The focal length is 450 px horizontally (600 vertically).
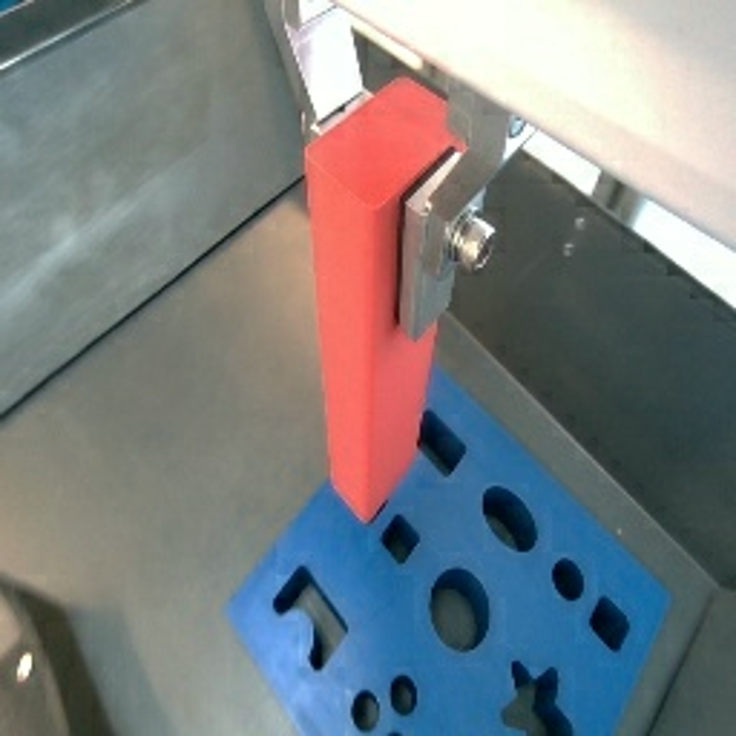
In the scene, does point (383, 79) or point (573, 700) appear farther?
point (383, 79)

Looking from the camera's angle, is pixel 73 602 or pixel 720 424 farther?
pixel 73 602

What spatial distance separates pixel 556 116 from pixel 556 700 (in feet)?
1.022

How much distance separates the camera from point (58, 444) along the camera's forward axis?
43.2 cm

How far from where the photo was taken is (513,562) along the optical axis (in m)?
0.331

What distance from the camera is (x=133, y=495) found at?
409 millimetres

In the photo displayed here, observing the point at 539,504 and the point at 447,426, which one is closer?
the point at 539,504

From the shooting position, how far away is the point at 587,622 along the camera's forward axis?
313 millimetres

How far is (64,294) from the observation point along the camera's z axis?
467 mm

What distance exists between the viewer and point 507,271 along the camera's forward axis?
1.386 ft

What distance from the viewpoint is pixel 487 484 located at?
35.6 centimetres

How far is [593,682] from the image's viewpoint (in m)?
0.298

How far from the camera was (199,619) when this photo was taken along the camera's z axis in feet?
1.198

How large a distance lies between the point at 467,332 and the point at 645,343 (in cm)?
17.0

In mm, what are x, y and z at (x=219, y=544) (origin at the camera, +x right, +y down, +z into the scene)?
(-122, 116, 390)

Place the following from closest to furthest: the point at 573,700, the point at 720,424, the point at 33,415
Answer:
the point at 573,700
the point at 720,424
the point at 33,415

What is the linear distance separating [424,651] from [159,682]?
208mm

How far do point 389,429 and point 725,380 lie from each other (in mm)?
274

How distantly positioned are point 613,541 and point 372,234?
31.7 cm

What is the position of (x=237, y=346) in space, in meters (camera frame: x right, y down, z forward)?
(-0.129, -0.017, 0.474)

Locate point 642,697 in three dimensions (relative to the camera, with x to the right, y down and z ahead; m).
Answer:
(0.214, 0.187, 0.336)

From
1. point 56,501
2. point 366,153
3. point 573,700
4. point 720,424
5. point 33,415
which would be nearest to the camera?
point 366,153

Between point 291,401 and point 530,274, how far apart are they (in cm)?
24.3
